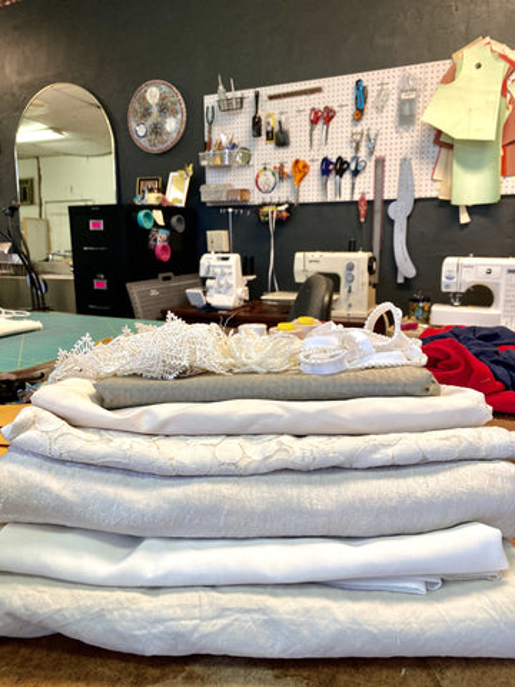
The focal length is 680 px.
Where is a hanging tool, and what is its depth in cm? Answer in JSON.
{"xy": [401, 219], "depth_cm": 278.7}
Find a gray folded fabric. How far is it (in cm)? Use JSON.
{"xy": [269, 387], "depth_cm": 90.4}
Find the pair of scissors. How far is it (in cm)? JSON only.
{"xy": [299, 176], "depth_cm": 295.7}
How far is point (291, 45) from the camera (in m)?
2.91
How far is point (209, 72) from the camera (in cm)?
313.4
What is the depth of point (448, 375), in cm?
123.7
